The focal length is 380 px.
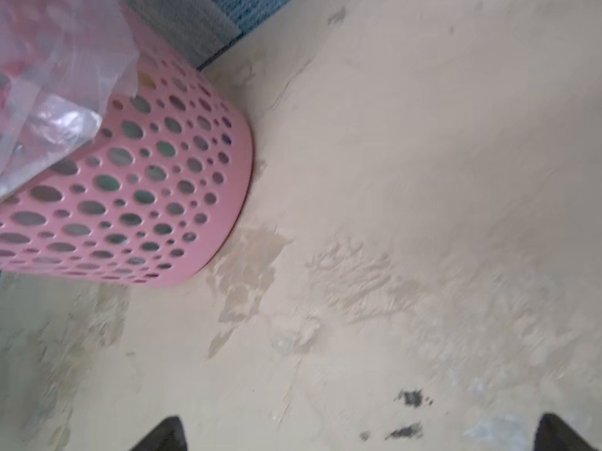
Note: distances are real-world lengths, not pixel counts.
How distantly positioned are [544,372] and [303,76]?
1.013 feet

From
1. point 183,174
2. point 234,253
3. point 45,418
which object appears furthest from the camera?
point 45,418

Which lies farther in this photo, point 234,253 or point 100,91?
point 234,253

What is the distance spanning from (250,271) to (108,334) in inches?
8.65

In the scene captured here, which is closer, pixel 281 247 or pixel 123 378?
pixel 281 247

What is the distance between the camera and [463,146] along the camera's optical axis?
245 mm

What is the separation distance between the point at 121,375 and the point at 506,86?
432 mm

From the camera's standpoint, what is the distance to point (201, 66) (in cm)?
54.2

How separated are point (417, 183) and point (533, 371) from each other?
0.13m

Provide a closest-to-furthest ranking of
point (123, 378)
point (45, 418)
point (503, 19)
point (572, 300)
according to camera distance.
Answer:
1. point (572, 300)
2. point (503, 19)
3. point (123, 378)
4. point (45, 418)

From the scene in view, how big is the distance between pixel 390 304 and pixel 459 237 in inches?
2.37

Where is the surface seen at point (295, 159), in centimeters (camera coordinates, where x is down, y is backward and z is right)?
(-5.5, -34.9, -0.2)

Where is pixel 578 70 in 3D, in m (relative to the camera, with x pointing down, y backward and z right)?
(-0.088, -0.209, 0.168)

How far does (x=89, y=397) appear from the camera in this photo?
1.466ft

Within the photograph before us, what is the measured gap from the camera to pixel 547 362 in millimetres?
179

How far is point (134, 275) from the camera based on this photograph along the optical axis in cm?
35.7

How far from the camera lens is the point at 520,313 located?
0.19 metres

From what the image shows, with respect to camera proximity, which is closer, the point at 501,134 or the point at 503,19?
the point at 501,134

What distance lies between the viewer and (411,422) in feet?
0.71

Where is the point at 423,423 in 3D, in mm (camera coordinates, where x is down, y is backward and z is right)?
(107, -211, 72)

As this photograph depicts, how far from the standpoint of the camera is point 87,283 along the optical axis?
53.3cm

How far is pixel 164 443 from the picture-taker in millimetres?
93

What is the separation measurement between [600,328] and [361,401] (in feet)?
0.47
